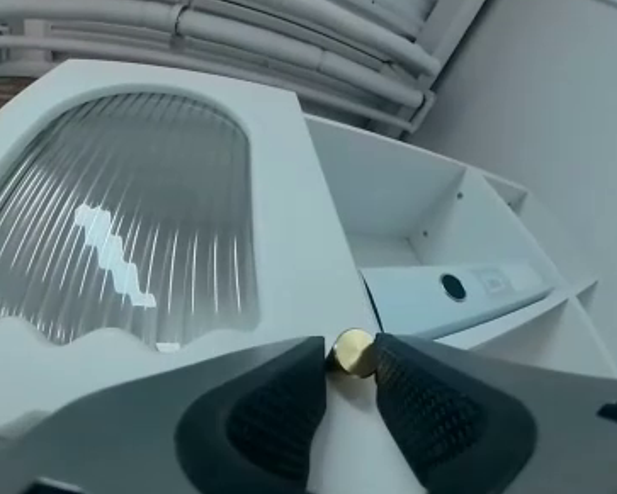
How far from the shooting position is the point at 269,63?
89.7 cm

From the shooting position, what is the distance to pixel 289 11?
69.7cm

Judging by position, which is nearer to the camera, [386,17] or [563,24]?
[563,24]

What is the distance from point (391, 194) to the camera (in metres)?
0.536

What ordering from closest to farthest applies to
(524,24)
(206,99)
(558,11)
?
(206,99), (558,11), (524,24)

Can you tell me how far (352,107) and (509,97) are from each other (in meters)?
0.732

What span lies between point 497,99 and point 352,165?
3.214 feet

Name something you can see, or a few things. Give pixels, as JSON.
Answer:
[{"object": "small brass knob", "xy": [352, 355]}, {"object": "ribbed glass panel", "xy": [113, 238]}]

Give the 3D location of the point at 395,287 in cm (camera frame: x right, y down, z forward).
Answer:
(7.7, 3.8, 22.2)

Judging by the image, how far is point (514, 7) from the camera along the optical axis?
25.66 inches

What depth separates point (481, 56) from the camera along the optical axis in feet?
2.868

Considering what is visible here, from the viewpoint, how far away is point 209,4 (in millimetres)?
693

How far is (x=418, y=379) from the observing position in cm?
7.7

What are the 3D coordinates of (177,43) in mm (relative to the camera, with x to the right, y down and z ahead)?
(-537, -749, 765)

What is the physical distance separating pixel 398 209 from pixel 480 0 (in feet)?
4.531

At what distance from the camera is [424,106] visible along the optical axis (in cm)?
107.7

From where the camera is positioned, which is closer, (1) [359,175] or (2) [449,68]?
(1) [359,175]

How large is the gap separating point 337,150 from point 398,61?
883 mm
